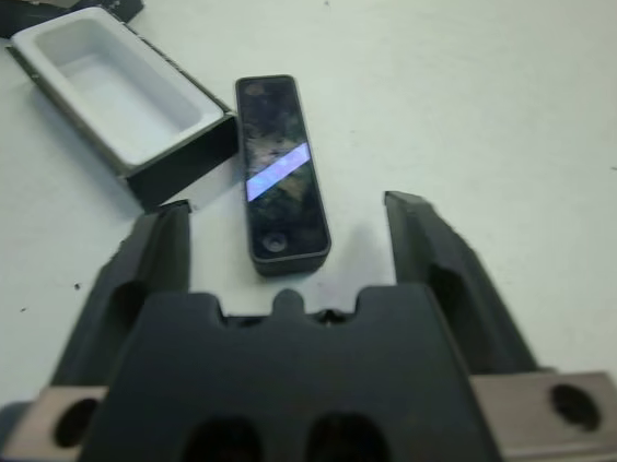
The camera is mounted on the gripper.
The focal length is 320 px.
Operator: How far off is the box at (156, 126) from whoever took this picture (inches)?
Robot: 5.6
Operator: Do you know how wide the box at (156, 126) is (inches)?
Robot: 1.9
